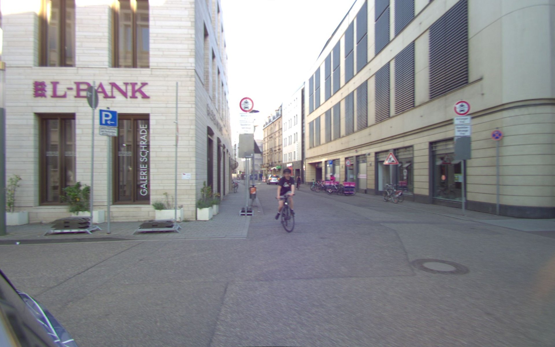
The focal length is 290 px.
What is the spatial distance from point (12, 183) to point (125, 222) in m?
3.79

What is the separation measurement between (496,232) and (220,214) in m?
9.44

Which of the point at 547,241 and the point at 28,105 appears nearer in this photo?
the point at 547,241

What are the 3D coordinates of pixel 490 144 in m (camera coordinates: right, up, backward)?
(8.92, 1.11, -11.82)

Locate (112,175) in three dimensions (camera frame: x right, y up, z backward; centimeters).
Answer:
(-547, -9, -982)

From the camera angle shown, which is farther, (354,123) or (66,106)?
(354,123)

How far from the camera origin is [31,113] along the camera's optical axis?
9.46 metres

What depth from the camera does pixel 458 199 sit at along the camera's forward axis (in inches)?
576

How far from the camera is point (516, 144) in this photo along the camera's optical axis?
10.9 meters

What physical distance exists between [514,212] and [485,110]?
4.29 m

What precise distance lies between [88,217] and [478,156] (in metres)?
15.4

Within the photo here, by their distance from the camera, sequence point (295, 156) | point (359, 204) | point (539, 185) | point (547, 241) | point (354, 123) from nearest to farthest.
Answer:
point (547, 241)
point (539, 185)
point (359, 204)
point (354, 123)
point (295, 156)

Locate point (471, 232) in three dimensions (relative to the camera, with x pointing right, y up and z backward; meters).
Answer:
(5.17, -1.51, -7.52)

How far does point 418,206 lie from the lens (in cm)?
1578

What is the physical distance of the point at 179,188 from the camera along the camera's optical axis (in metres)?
9.66

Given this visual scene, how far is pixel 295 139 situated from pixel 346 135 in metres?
23.7

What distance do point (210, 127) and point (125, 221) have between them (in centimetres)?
551

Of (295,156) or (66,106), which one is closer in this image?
(66,106)

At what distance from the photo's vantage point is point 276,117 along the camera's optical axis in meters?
70.0

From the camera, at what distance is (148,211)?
9.59 meters

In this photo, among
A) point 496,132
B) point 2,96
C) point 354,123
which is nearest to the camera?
point 2,96

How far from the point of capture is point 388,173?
2448cm

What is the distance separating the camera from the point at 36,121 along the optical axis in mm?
9559
